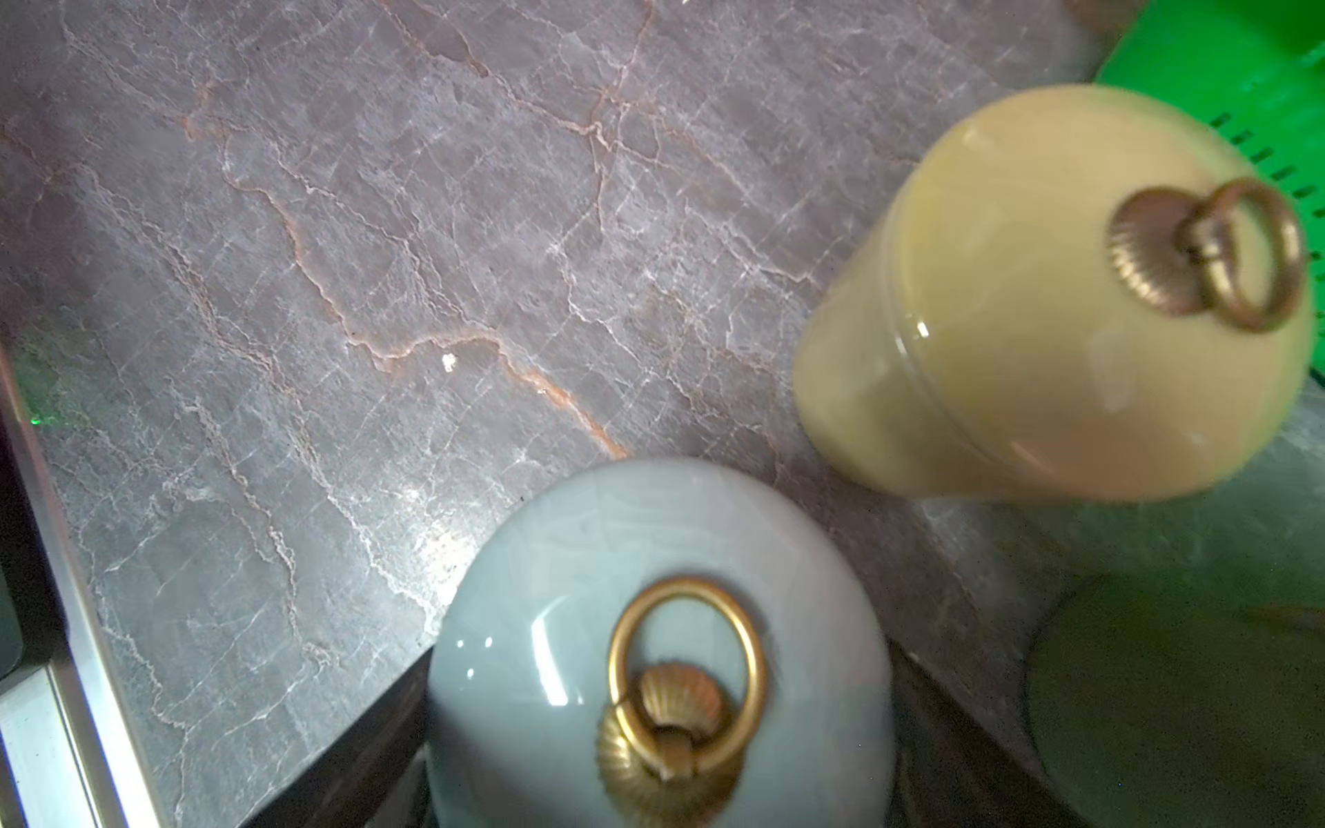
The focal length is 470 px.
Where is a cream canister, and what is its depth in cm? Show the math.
Location: (1039, 322)
Edges: (1053, 86), (1053, 499)
Apparent size = 499 - 86 = 413 px
Real size: about 7.7 cm
Depth = focal length * real size / apparent size = 470 * 7.7 / 413 = 8.8 cm
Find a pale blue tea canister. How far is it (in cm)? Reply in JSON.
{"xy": [644, 644], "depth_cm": 6.5}
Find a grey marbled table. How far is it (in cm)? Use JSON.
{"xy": [357, 250], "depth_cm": 19.1}
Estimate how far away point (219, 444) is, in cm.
17.9
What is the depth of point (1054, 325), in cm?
8.1
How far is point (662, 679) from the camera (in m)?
0.062
